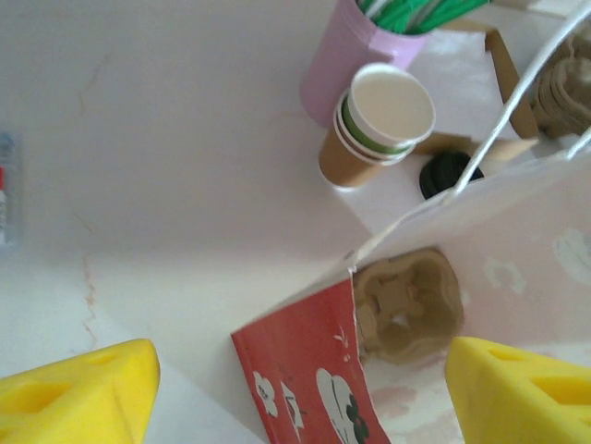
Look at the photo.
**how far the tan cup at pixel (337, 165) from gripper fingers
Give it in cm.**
31.9 cm

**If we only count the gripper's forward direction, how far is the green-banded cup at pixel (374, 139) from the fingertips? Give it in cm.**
26.0 cm

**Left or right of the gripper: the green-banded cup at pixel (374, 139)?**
right

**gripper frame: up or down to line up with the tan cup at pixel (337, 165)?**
down

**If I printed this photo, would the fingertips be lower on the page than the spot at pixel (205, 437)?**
no

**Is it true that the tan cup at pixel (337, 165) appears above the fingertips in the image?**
yes

